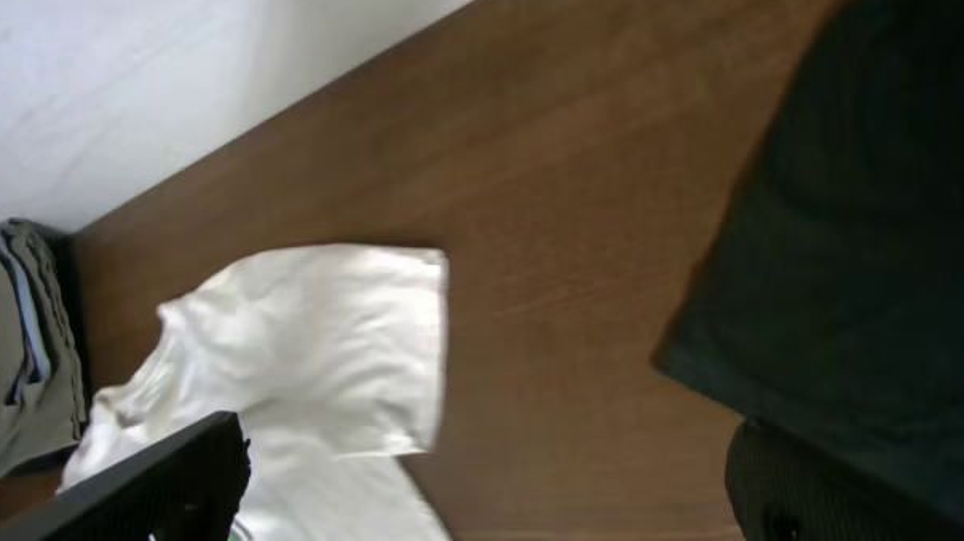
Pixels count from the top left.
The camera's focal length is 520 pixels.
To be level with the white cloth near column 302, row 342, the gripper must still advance 0.310 meters.
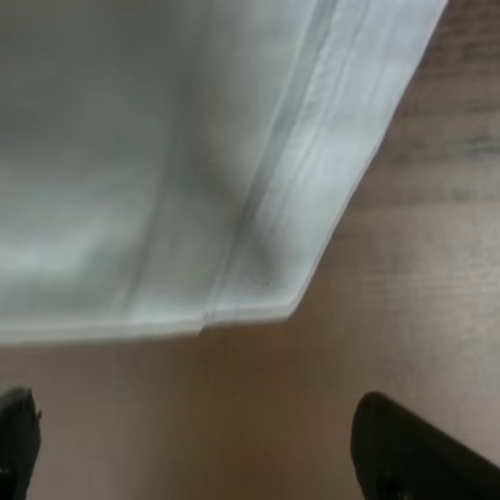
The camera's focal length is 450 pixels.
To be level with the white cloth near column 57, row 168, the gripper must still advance 0.035 meters.
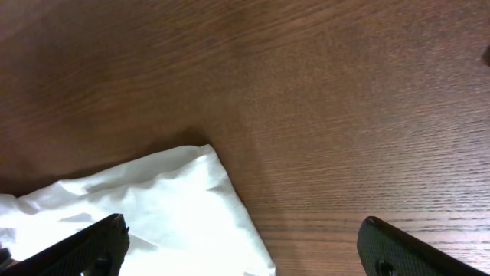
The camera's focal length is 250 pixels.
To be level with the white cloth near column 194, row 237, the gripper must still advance 0.122 meters.
